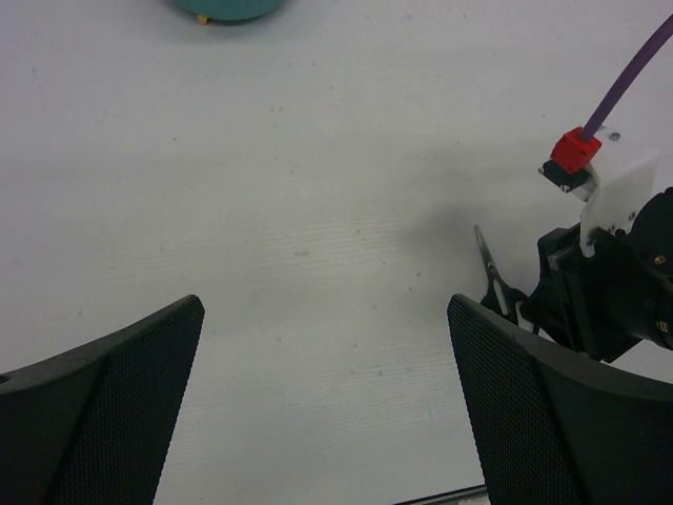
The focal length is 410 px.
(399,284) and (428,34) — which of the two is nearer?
(399,284)

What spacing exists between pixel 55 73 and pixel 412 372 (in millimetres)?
392

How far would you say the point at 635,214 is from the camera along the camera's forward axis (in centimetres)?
26.6

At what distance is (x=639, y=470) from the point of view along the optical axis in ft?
0.198

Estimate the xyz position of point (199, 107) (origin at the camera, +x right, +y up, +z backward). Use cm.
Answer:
(-12.5, 12.8, -35.4)

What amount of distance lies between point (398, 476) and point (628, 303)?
0.730ft

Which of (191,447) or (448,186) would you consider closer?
(191,447)

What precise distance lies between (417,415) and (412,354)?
5.2 centimetres

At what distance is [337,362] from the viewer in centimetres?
34.6

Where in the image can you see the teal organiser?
(226, 8)

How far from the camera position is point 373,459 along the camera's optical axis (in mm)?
341

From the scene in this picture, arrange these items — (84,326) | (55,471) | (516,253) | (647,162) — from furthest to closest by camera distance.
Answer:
(516,253) → (84,326) → (647,162) → (55,471)

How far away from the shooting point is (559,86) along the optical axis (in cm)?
42.4

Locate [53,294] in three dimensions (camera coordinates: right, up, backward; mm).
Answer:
(-225, -30, -314)

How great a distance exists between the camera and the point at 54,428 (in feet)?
0.243

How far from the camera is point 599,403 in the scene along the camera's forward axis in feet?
0.225

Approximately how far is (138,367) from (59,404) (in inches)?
1.12

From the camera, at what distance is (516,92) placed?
41.3 centimetres
